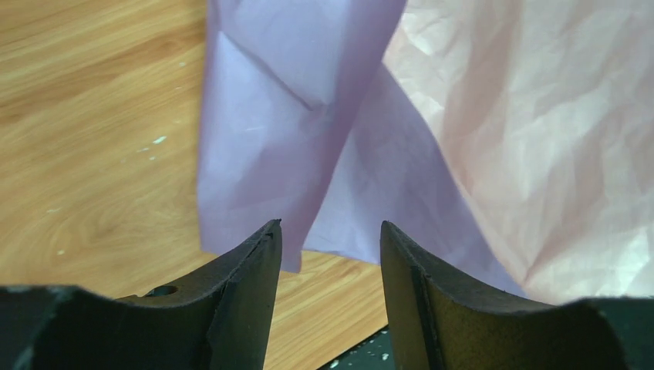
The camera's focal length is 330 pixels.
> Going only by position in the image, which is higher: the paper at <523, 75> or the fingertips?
The paper at <523, 75>.
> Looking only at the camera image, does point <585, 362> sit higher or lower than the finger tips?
Lower.
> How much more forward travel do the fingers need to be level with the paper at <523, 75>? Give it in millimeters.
183 mm.
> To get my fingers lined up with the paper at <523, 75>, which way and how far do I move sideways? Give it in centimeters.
Right: 17.0 cm.
